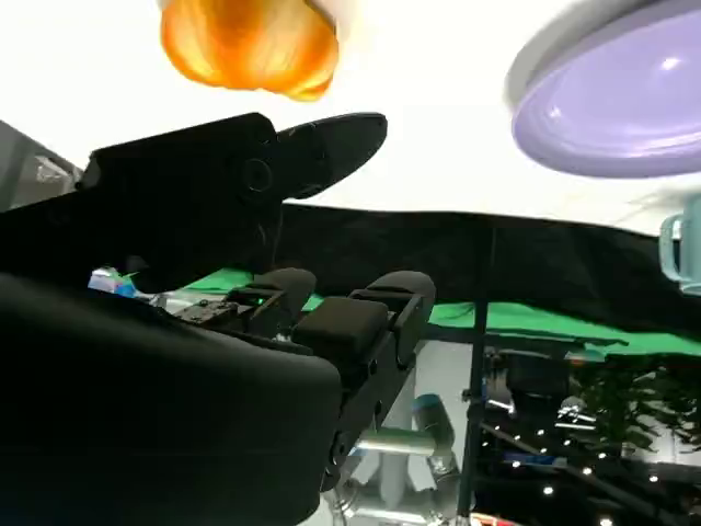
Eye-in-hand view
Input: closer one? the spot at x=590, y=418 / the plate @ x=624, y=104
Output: The plate @ x=624, y=104
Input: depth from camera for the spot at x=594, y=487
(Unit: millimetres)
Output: 4526 millimetres
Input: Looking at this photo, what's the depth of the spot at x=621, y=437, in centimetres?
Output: 389.7 centimetres
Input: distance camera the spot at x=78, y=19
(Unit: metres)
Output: 0.274 metres
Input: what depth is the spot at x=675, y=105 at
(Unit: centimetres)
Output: 28.9 centimetres
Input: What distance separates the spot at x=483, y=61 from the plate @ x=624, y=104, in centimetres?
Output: 10.8 centimetres
